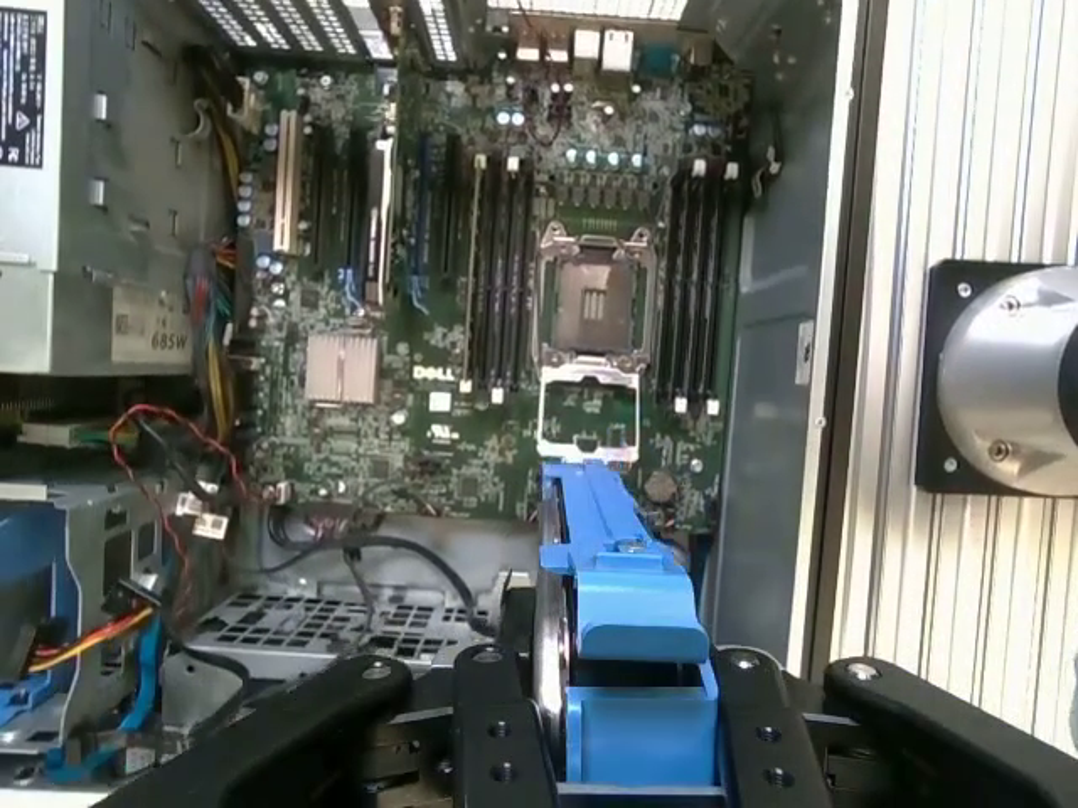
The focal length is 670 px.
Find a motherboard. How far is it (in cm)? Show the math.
Location: (492, 248)
Edges: (254, 263), (733, 291)
Span in pixels = sqrt((733 - 254)^2 + (291 - 263)^2) = 480 px
True span ≈ 30.9 cm
Depth = focal length * true span / span in pixels = 670 * 30.9 / 480 = 43.1 cm
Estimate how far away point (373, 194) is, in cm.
36.1
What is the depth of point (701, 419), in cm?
44.1
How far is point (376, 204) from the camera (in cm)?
36.1
